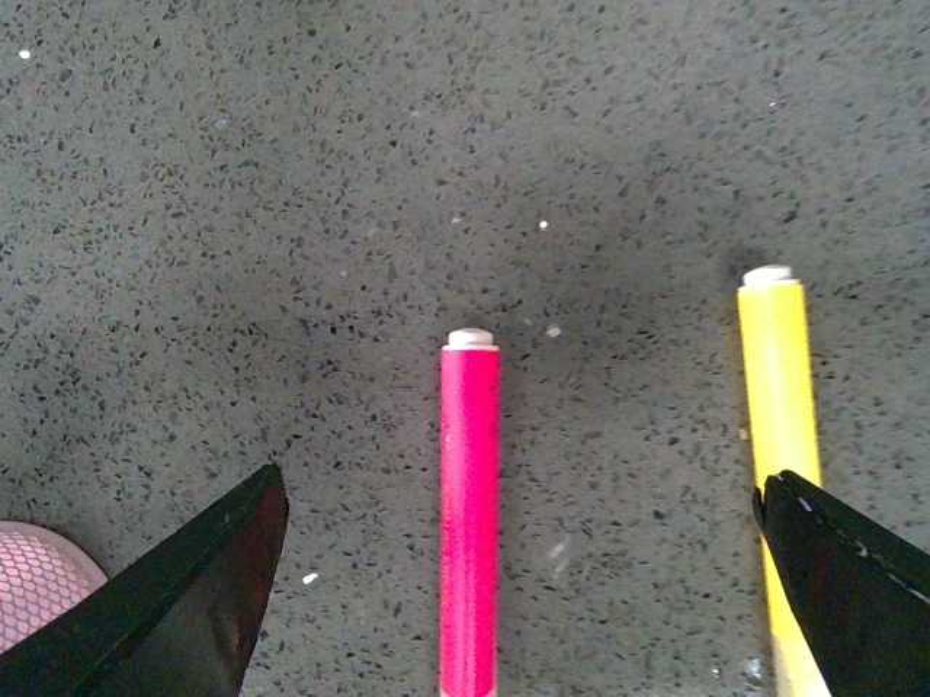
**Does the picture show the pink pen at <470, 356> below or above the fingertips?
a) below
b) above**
b

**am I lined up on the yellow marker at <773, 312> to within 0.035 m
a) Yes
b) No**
b

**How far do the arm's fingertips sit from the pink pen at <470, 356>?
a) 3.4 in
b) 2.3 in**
b

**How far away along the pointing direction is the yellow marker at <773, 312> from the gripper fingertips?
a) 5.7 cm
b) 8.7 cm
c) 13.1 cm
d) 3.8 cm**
a

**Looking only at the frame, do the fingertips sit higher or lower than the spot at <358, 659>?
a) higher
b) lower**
a

